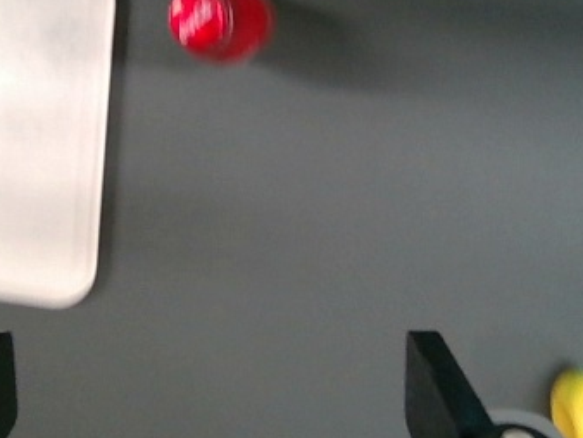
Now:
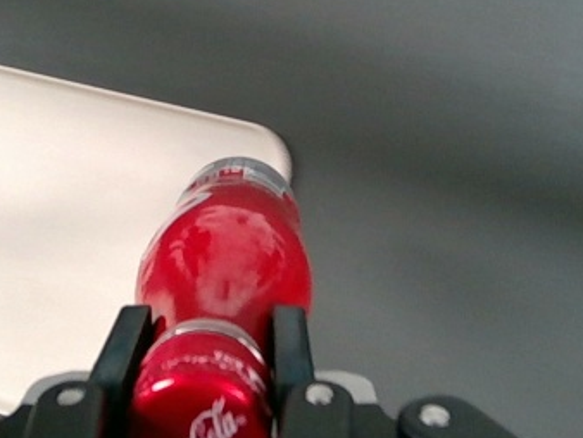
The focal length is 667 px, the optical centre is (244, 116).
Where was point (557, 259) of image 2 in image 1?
[402, 59]
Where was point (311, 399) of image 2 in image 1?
on the gripper
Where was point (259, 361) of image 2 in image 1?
moved
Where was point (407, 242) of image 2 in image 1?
[248, 59]
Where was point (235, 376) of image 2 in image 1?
moved
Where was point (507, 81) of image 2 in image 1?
out of view
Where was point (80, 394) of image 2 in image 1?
on the gripper
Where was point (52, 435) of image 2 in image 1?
on the gripper
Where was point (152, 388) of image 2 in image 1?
moved
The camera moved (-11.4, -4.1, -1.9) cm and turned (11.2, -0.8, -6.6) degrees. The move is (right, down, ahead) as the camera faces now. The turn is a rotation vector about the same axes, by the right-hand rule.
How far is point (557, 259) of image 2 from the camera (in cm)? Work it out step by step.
In image 1: (402, 59)
Lens distortion: small
Without the rotation = (402, 59) rotated by (-11.2, 0.8, 6.6) degrees = (411, 209)
Parallax in x = 411 - 557 = -146 px
Pixels from centre = 411 - 244 = 167 px
Depth = (focal length * move right - pixels from centre * move ahead) / parallax = (667 * (-11.4) - 167 * (-1.9)) / (-146) = (-7603.8 - (-317.3)) / (-146) = -7286.5 / (-146) = 49.9 cm
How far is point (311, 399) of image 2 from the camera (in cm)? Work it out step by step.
In image 1: it moves with the camera, so can't triangulate
Depth ~ 10.7 cm
